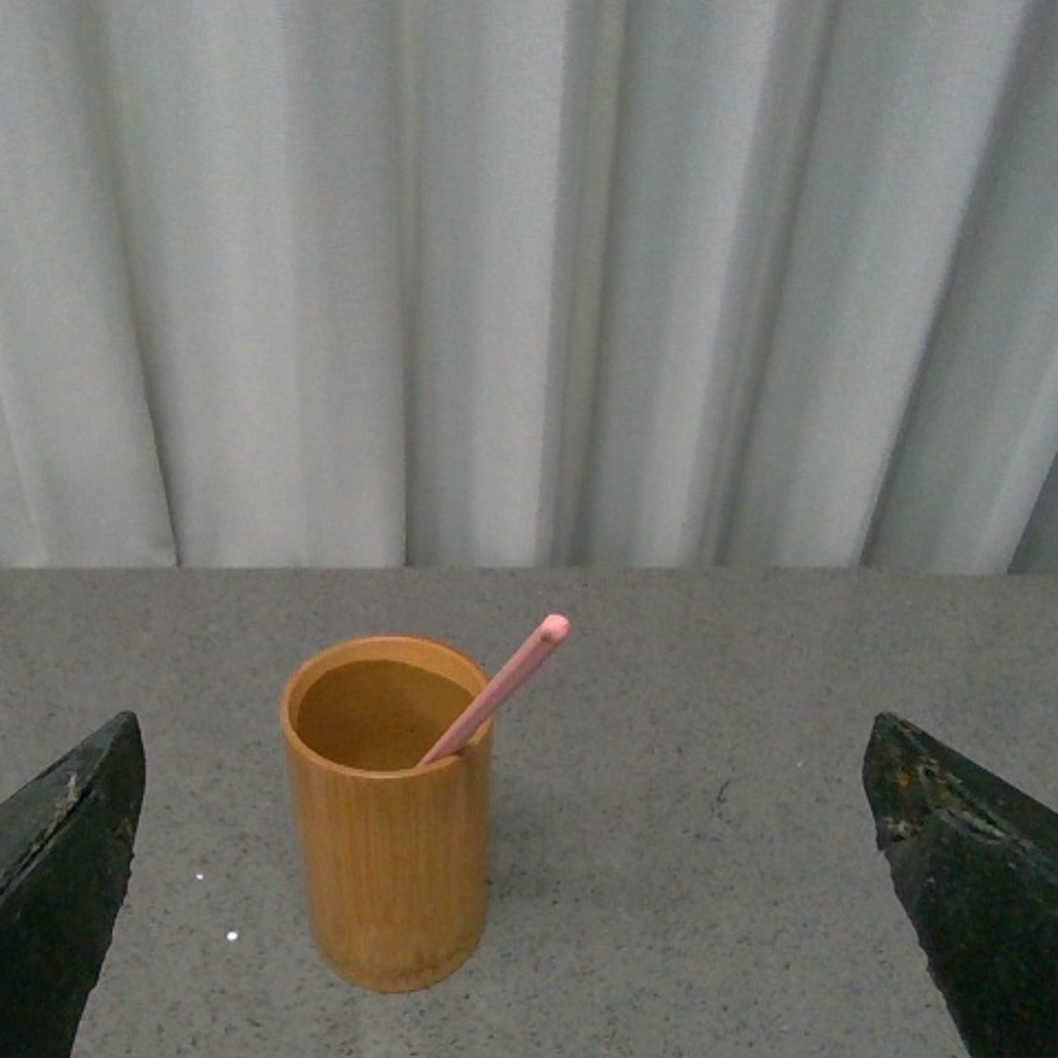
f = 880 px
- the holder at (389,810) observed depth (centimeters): 32
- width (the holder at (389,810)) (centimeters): 8
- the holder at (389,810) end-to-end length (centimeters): 15
